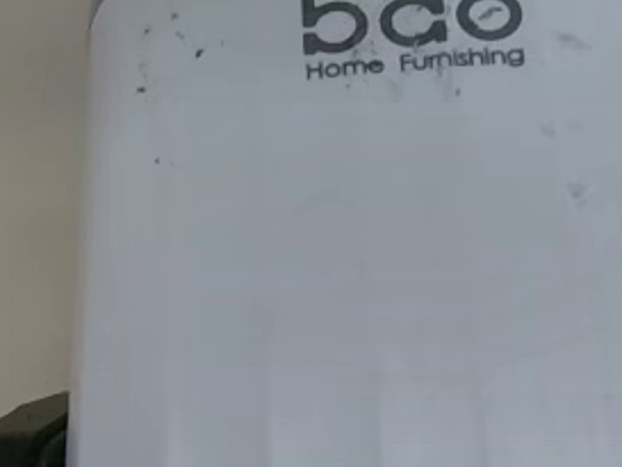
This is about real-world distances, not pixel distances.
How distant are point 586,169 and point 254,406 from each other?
0.033 meters

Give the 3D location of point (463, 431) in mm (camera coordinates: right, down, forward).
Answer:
(11, 14, 63)

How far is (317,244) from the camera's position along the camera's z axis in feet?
0.234

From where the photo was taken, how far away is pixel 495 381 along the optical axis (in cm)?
6.4

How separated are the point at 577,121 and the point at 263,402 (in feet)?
0.113

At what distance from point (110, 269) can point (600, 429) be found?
0.040 m

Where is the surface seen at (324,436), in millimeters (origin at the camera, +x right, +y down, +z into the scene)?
(1, 15, 63)

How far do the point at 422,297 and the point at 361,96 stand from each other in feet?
0.063

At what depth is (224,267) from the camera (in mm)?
72

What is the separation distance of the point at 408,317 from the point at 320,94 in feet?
0.071

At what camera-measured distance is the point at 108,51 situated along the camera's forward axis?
85 mm

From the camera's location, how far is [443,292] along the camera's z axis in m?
0.068

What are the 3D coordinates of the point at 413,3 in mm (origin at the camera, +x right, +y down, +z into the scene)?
(9, -20, 81)

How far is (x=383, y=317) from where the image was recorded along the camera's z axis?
0.223ft

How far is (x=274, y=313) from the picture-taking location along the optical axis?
69 millimetres

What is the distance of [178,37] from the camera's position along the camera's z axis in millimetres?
82

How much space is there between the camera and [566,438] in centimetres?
6.2
